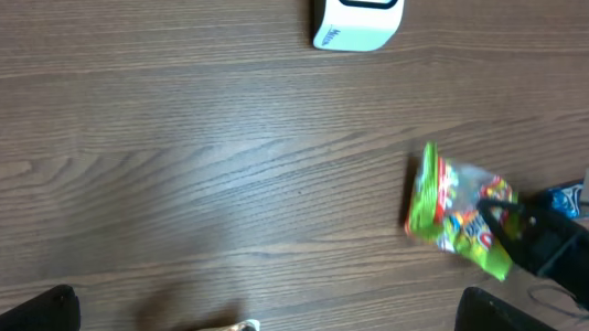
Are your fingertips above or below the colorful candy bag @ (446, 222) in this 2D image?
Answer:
Below
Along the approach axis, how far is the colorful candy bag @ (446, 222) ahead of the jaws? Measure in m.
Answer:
0.301
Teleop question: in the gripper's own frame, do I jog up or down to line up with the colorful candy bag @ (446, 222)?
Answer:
down
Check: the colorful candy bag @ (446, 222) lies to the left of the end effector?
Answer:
No
